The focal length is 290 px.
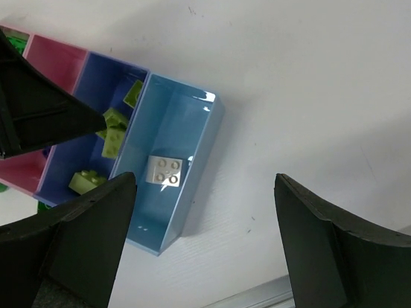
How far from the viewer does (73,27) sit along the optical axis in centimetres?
39.6

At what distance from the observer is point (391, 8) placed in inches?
12.49

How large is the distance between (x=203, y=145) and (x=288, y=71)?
136 mm

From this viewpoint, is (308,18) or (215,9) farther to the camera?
(215,9)

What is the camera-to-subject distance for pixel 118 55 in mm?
380

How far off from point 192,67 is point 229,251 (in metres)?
0.225

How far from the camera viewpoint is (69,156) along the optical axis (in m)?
0.335

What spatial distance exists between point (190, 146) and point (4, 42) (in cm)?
20.6

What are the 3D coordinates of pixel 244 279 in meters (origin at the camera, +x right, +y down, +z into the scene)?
(0.045, 0.143, 0.335)

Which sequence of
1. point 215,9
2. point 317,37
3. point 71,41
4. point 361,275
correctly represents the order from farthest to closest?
point 71,41
point 215,9
point 317,37
point 361,275

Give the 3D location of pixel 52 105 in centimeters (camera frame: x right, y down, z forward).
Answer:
(-11.4, -3.6, 21.8)

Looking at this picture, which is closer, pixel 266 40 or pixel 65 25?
pixel 266 40

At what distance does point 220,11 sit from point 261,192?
228mm

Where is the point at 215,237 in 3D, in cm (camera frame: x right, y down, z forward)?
(1.2, 9.7, 34.4)

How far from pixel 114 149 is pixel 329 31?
28.8 cm

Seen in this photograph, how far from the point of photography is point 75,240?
0.091 m

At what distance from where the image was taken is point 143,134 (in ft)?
1.064

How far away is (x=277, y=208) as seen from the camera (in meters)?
0.145

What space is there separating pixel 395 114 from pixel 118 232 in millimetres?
316

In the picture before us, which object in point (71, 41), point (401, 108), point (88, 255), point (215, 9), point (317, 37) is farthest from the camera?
point (71, 41)

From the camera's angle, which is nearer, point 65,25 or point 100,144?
point 100,144

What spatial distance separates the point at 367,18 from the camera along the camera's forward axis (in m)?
0.322

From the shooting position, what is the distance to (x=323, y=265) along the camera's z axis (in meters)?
0.082
